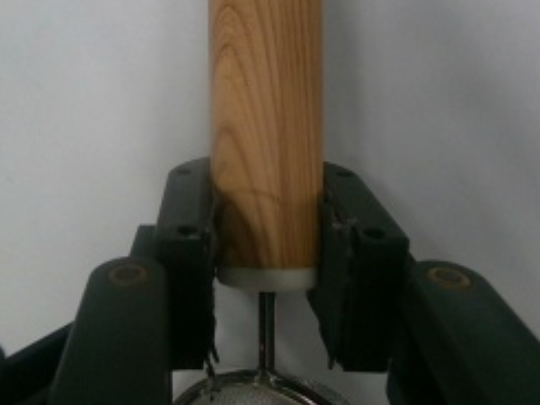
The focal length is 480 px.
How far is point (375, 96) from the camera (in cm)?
11.2
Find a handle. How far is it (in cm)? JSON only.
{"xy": [266, 45], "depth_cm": 8.7}
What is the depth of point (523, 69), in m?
0.11
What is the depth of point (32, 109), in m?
0.12
